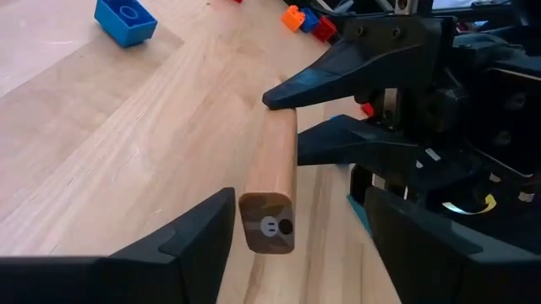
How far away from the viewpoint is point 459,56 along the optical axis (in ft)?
0.46

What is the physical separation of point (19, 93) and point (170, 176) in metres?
0.10

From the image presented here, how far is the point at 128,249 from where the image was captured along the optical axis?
0.06 m

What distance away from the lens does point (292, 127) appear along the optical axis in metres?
0.12

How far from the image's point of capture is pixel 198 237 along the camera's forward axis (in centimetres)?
6.8

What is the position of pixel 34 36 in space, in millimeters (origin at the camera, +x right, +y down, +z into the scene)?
(-163, -81, 185)

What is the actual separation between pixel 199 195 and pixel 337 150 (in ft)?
0.37

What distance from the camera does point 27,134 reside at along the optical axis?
0.513ft

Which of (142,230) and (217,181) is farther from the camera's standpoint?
(217,181)

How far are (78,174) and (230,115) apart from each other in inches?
5.43

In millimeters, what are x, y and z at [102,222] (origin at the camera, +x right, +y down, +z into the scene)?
(-100, 40, 159)

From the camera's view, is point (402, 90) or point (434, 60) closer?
point (434, 60)

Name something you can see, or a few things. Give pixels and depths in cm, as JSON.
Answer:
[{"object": "wooden bar", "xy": [272, 179], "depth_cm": 8.8}]

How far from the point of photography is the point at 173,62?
0.831 feet

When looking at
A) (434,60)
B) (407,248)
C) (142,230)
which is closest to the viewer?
(407,248)

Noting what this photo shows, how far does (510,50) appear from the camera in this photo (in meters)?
0.15

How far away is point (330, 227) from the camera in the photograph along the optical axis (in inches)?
10.98
